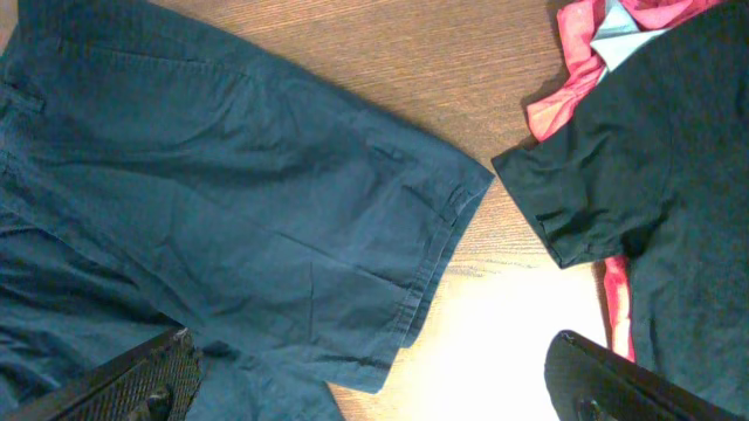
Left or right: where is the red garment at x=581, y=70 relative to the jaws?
right
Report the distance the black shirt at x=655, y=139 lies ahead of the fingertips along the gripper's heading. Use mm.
264 millimetres
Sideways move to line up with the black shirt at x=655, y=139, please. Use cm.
25.5 centimetres right
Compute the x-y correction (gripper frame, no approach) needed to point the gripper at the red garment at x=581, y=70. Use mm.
189 millimetres right, 43 millimetres up
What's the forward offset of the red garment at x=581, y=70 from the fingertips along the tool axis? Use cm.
29.5 centimetres
